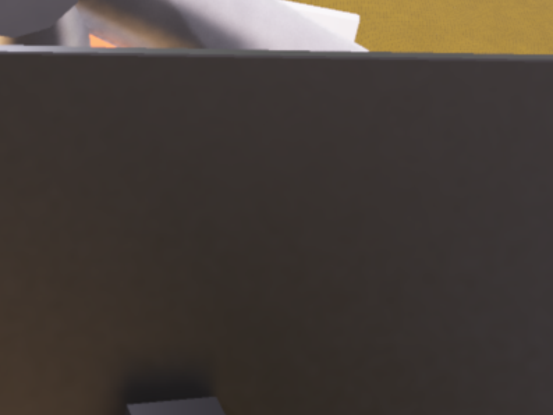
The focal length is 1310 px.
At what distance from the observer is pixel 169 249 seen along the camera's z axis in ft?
2.277

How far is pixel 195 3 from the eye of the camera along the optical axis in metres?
0.853

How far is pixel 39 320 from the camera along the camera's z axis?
68.7 cm

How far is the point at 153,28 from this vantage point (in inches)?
33.36

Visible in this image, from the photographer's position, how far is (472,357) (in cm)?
83.3

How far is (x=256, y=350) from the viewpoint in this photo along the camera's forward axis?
0.759m

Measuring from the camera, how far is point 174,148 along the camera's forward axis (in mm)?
660
